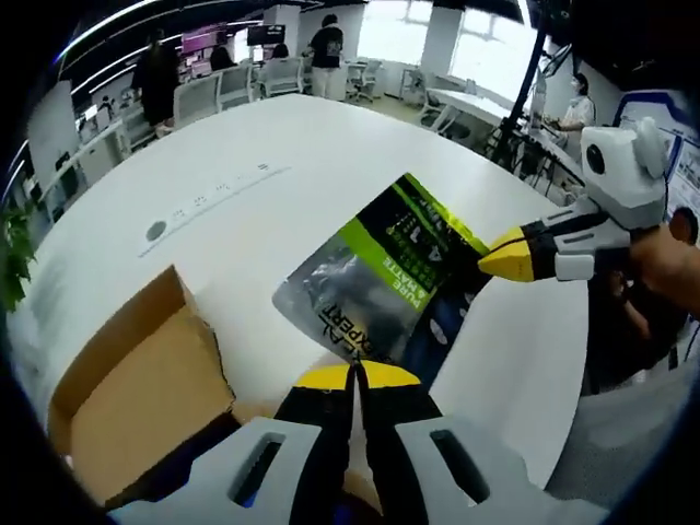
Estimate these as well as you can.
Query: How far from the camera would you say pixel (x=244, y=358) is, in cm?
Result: about 16.9 cm
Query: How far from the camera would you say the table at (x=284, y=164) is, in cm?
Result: about 36.5 cm
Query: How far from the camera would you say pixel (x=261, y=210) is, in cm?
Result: about 28.5 cm
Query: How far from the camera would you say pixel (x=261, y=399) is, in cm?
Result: about 15.0 cm
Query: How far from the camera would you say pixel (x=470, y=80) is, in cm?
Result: about 246.8 cm
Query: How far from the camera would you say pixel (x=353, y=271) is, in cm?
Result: about 13.5 cm
